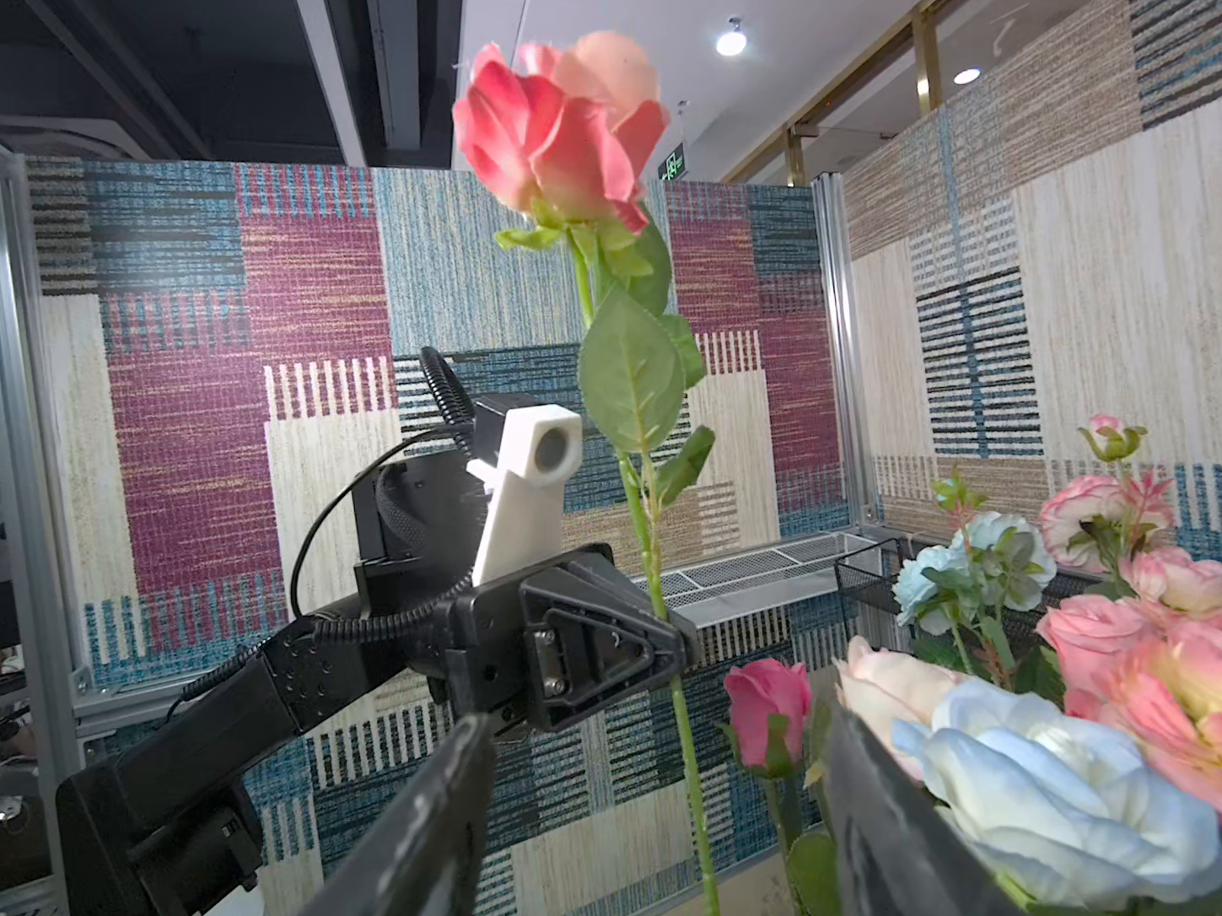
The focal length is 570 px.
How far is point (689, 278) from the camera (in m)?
0.855
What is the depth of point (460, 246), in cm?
72.9
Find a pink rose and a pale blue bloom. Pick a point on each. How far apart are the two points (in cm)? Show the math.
Pink rose: at (559, 130), depth ≈ 18.5 cm
Pale blue bloom: at (1070, 819), depth ≈ 16.8 cm
Gap across the image ≈ 25.2 cm
Depth gap = 18.5 - 16.8 = 1.7 cm
Distance = sqrt(gap across the image^2 + depth gap^2) = sqrt(25.2^2 + 1.7^2) = 25.3 cm
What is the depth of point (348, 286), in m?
0.681
